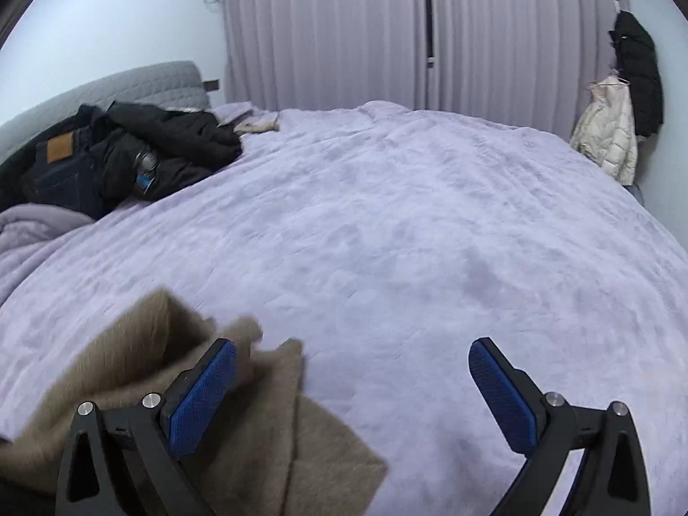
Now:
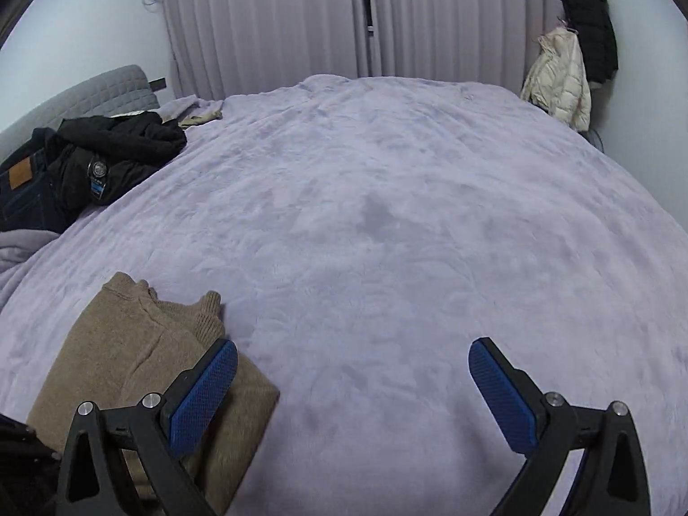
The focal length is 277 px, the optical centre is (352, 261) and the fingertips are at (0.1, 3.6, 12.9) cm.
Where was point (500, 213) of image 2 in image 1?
[585, 284]
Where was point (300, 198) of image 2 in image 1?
[393, 241]
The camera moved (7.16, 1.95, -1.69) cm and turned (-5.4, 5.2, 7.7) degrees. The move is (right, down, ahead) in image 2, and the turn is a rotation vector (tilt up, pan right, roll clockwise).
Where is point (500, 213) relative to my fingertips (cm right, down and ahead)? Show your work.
Same point in image 1: (585, 284)
Lens distortion: too large to triangulate
Depth: about 24.5 cm
Right of the camera: about 14.8 cm
Down from the camera: about -4.7 cm
From the fingertips = (right, down, depth) - fingertips = (14.8, -4.7, 24.5) - (0.1, 3.6, 12.9) = (14.7, -8.3, 11.6) cm
Would the fingertips close on that exact spot? no
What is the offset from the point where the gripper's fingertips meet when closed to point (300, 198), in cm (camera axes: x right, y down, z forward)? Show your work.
Same point in image 1: (393, 241)
Lens distortion: small
Without the rotation = (393, 241) rotated by (5.4, -5.2, -7.7) degrees = (363, 211)
Disparity in x = 363 - 300 = 63 px
Pixels from centre = 363 - 352 = 11 px
Depth = (focal length * move right - pixels from centre * move ahead) / disparity = (277 * 7.16 - 11 * (-1.69)) / 63 = (1983.32 - (-18.59)) / 63 = 2001.91 / 63 = 31.8 cm
Right of the camera: about -6.1 cm
Down from the camera: about -7.4 cm
From the fingertips = (right, down, depth) - fingertips = (-6.1, -7.4, 31.8) - (0.1, 3.6, 12.9) = (-6.2, -11.0, 18.9) cm
Would the fingertips close on that exact spot? no
